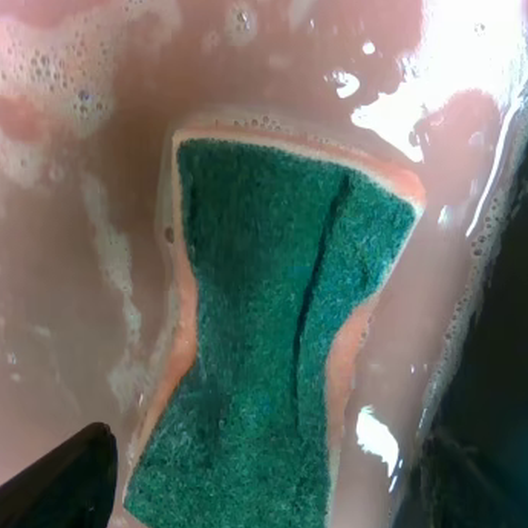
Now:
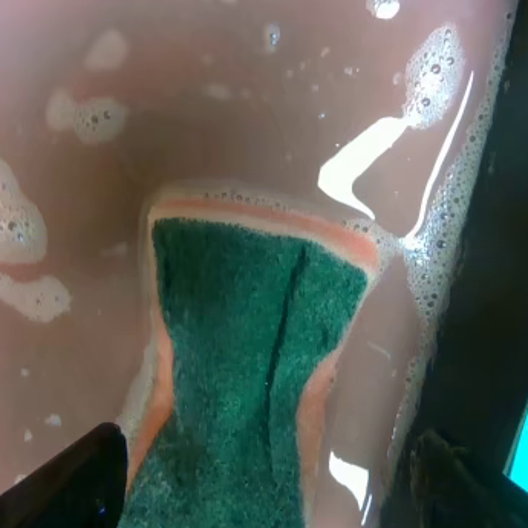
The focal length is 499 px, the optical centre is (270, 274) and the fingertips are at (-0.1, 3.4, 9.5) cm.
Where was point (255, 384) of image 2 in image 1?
[286, 328]
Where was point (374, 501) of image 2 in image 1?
[404, 464]
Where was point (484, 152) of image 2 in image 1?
out of view
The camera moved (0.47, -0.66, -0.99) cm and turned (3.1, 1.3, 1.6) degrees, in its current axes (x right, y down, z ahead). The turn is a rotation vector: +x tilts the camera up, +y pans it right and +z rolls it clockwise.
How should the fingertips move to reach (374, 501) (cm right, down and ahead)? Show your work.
In image 1: (404, 464)
Lens distortion: small
Without the rotation = (404, 464) rotated by (-3.1, -1.3, -1.6) degrees = (400, 491)
Shift in x = 400 − 374 = 26 px
Pixels from centre = 400 − 270 = 130 px
Depth = (focal length × move right − pixels from centre × move ahead) ÷ shift = (499 × 0.47 − 130 × (-0.99)) ÷ 26 = (234.53 − (-128.7)) ÷ 26 = 363.23 ÷ 26 = 14.0 cm
Right of the camera = (x − centre x) × depth ÷ focal length = (374 − 270) × 14.0 ÷ 499 = 2.9 cm
Down from the camera = (y − centre y) × depth ÷ focal length = (501 − 274) × 14.0 ÷ 499 = 6.4 cm
Offset = (right, down, depth) − fingertips = (2.9, 6.4, 14.0) − (-0.1, 3.4, 9.5) = (3.0, 3.0, 4.5) cm
Between the fingers? no
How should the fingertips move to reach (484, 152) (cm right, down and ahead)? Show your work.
In image 1: out of view, so can't triangulate
Depth ≈ 12.3 cm
Right of the camera = (x − centre x) × depth ÷ focal length = (484 − 270) × 12.3 ÷ 499 = 5.3 cm
Down from the camera = (y − centre y) × depth ÷ focal length = (152 − 274) × 12.3 ÷ 499 = -3.0 cm
Offset = (right, down, depth) − fingertips = (5.3, -3.0, 12.3) − (-0.1, 3.4, 9.5) = (5.4, -6.4, 2.8) cm
Between the fingers? no
